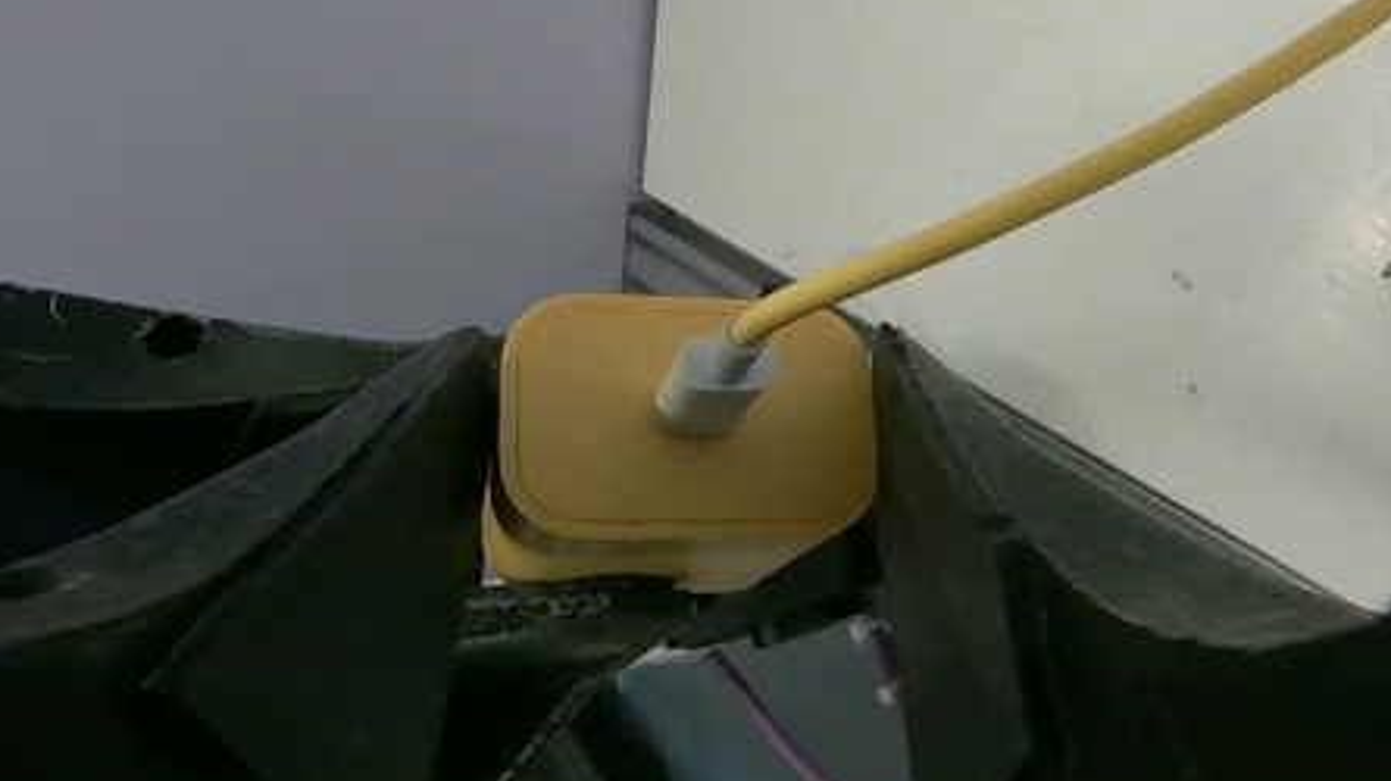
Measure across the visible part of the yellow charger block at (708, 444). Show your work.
Real size ≈ 4.0 cm
Edge pixels: (503, 433), (874, 453)
Size in the image = sqrt((874 - 503)^2 + (453 - 433)^2) = 372 px
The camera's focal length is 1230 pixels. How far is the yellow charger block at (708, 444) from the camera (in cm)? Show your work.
Distance from the camera = focal length * real size / size in the image = 1230 * 4.0 / 372 = 13.2 cm
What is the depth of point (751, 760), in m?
0.73
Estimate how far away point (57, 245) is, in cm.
60.8
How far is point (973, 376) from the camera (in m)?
0.55
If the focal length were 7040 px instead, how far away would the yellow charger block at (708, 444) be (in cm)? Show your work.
Distance from the camera = focal length * real size / size in the image = 7040 * 4.0 / 372 = 75.7 cm
